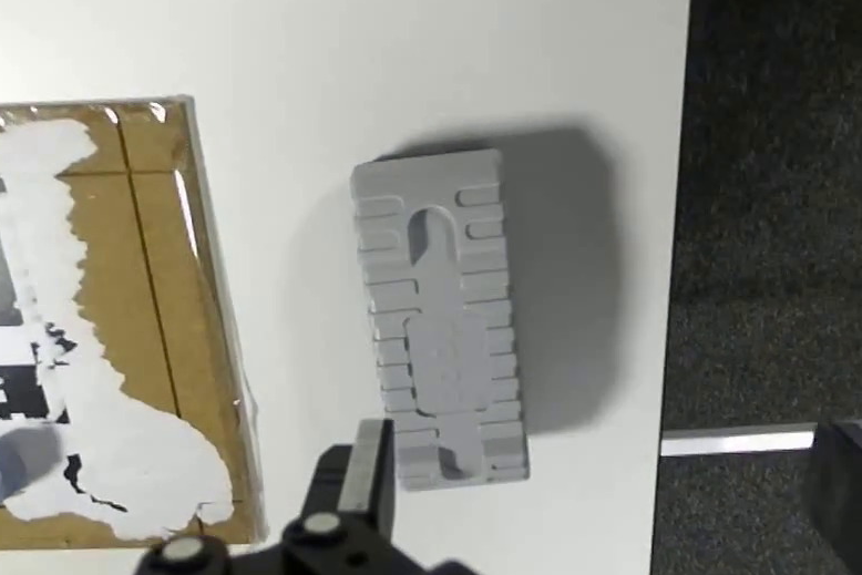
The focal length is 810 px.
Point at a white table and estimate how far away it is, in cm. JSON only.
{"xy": [475, 48], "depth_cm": 29.4}
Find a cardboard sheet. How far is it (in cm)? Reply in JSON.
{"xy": [119, 259], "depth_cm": 32.7}
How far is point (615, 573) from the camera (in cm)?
39.8
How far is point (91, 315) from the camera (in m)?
0.34
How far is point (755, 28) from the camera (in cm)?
98.3
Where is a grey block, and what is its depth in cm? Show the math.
Location: (447, 325)
Edge pixels: (424, 157), (455, 485)
Apparent span = √((455 - 424)² + (485 - 157)²) = 329 px
Real span ≈ 12.3 cm
Depth = focal length · real span / apparent span = 810 · 12.3 / 329 = 30.3 cm
